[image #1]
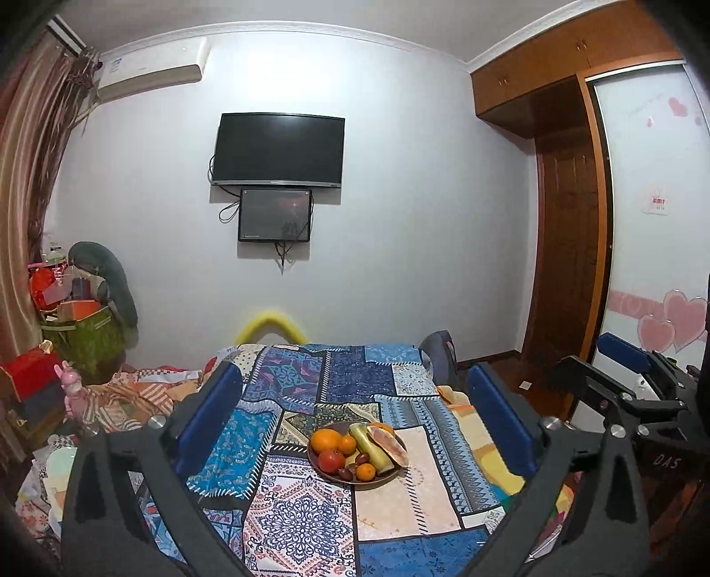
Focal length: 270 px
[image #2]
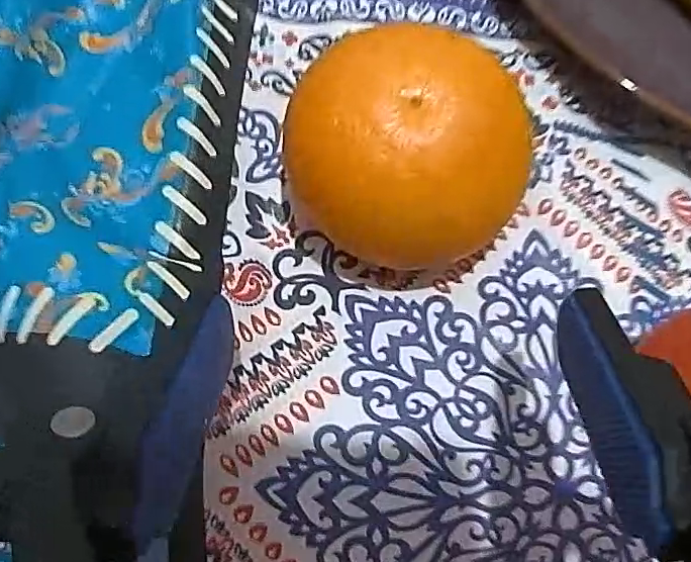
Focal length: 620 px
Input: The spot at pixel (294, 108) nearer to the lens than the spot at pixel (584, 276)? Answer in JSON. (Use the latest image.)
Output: {"estimate": true}
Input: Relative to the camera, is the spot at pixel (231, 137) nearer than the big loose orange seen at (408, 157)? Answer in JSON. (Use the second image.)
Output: {"estimate": false}
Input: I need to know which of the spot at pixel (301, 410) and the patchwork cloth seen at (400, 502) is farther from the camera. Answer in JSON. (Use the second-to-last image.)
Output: {"estimate": "spot at pixel (301, 410)"}
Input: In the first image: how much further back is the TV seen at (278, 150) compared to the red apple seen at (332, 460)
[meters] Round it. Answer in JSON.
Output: {"estimate_m": 0.9}
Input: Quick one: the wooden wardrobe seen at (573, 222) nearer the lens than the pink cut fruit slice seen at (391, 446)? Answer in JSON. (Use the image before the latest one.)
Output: {"estimate": false}
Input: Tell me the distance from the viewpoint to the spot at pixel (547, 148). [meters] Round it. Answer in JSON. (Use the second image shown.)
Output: {"estimate_m": 0.2}
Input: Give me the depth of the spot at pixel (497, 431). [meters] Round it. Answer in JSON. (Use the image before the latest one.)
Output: {"estimate_m": 0.1}
